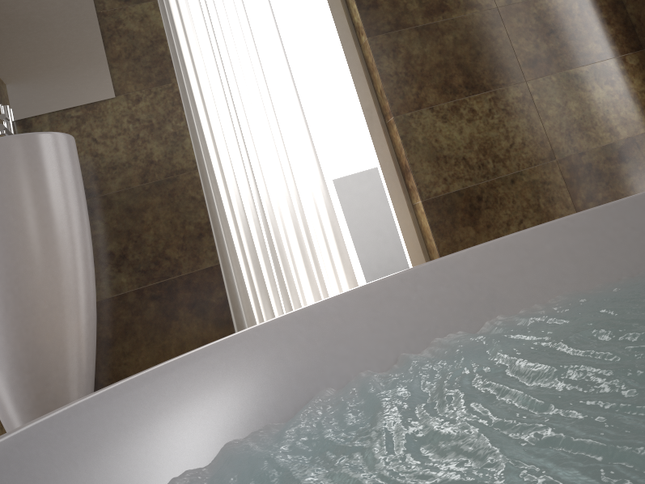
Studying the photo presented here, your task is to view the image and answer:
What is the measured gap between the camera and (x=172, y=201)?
2674 mm

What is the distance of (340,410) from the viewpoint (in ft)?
3.48

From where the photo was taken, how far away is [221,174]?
2.67 m

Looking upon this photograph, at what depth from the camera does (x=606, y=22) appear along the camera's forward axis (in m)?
3.07

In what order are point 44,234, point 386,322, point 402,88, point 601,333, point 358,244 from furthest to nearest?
1. point 358,244
2. point 402,88
3. point 44,234
4. point 386,322
5. point 601,333

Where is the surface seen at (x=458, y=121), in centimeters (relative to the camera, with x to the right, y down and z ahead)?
(57, -49, 290)

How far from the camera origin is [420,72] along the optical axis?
2.89 m

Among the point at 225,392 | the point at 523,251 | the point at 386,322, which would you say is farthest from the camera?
the point at 523,251

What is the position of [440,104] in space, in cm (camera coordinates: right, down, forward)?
(50, -56, 289)

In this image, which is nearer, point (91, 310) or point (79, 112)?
point (91, 310)

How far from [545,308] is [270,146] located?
1591mm

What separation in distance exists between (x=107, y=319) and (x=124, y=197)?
0.42m

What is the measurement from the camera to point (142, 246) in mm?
2646

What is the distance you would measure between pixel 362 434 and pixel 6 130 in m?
2.02

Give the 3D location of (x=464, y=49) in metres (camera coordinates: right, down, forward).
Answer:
(0.62, -0.81, 2.93)

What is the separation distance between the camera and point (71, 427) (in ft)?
2.95

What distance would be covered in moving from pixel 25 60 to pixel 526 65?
6.79 feet

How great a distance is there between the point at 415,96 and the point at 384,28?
1.06 feet

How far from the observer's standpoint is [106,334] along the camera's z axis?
2.61 meters

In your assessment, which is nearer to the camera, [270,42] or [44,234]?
[44,234]

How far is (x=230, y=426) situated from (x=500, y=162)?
2133 millimetres

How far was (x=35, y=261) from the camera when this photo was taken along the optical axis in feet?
7.15
